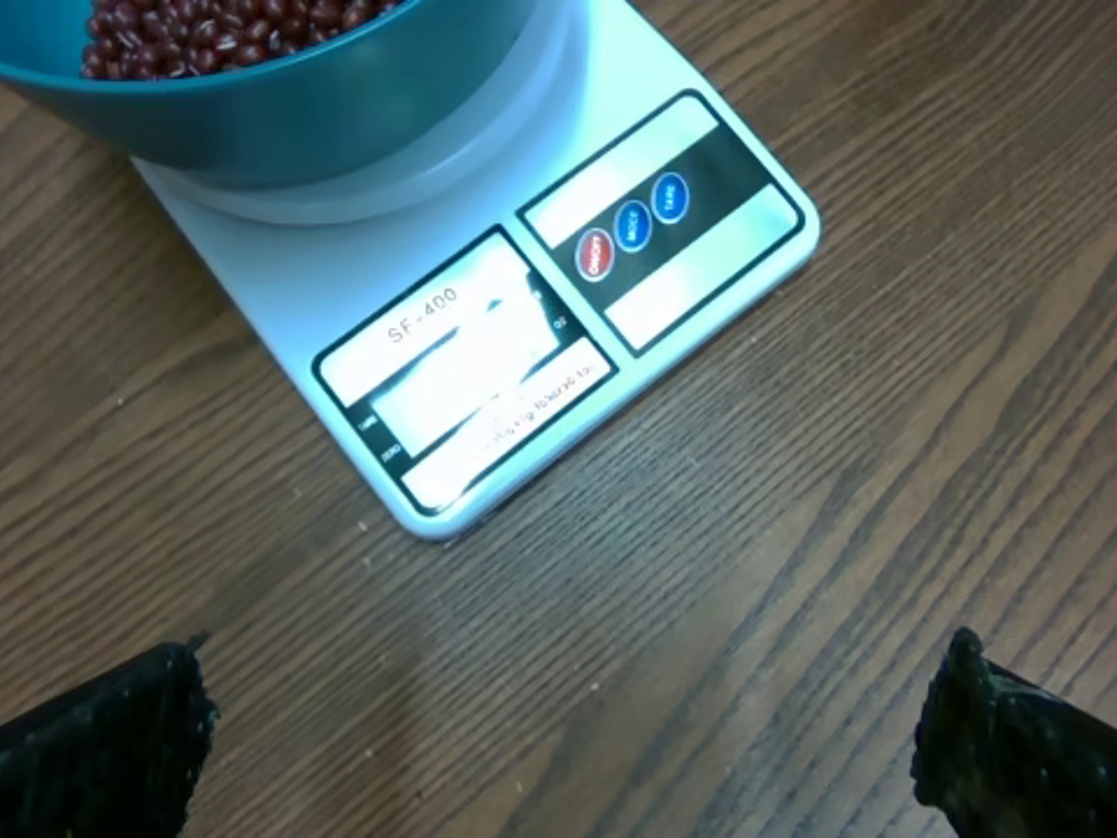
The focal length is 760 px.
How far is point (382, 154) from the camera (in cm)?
19.4
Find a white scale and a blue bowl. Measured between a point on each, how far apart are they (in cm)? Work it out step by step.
White scale: at (478, 287), depth: about 21.5 cm
Blue bowl: at (278, 124), depth: about 15.8 cm
Gap across the image: about 4.3 cm
Depth gap = 21.5 - 15.8 = 5.7 cm
Total distance = sqrt(gap across the image^2 + depth gap^2) = sqrt(4.3^2 + 5.7^2) = 7.1 cm
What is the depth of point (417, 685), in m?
0.208
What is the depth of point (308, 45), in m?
0.201
